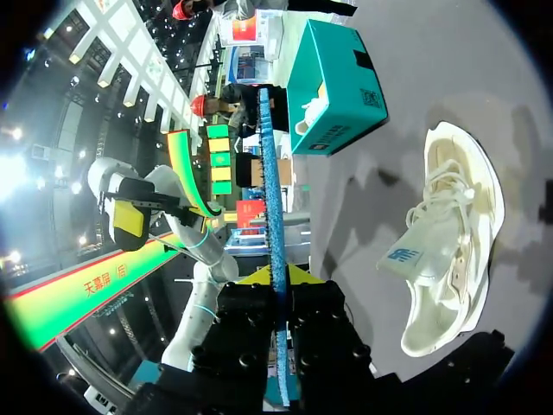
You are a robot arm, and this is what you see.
Q1. What is the distance between point [276, 55] and point [156, 283], measured point to point?
a. 906 centimeters
b. 1619 centimeters
A1. a. 906 centimeters

Q2. Tell me the distance from the viewpoint to point [416, 90].
a. 76 centimeters
b. 21 centimeters
c. 146 centimeters
d. 40 centimeters
A2. b. 21 centimeters

Q3. Where along the depth axis is point [156, 283], counting from the camera?
a. 293 centimeters
b. 523 centimeters
A3. b. 523 centimeters

Q4. How far is point [416, 90] to point [277, 47]?
a. 1248 centimeters
b. 615 centimeters
A4. b. 615 centimeters

Q5. Let me check the distance from point [325, 159] to point [149, 130].
a. 1291 centimeters
b. 706 centimeters
c. 2358 centimeters
d. 387 centimeters
A5. b. 706 centimeters

Q6. Which one is closer to the lens, point [325, 159] or point [149, 130], in this image?
a. point [325, 159]
b. point [149, 130]
A6. a. point [325, 159]

Q7. i need the depth for point [276, 55]
a. 764 centimeters
b. 460 centimeters
c. 278 centimeters
A7. b. 460 centimeters

